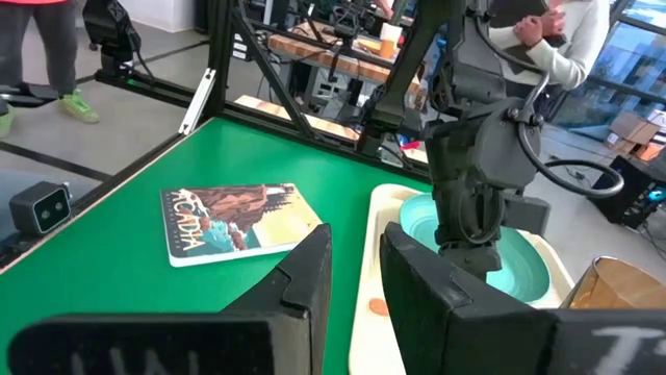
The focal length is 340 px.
The estimated depth of the surface at (231, 151) from the camera is seventy centimetres.
The estimated depth of the surface at (566, 241) from the camera is two hundred eighty-six centimetres.
The estimated depth of the surface at (178, 186) from the camera is fifty-five centimetres.
The estimated depth of the surface at (481, 151) from the camera is thirty-one centimetres.
The estimated depth of the surface at (348, 203) from the camera is sixty-four centimetres.
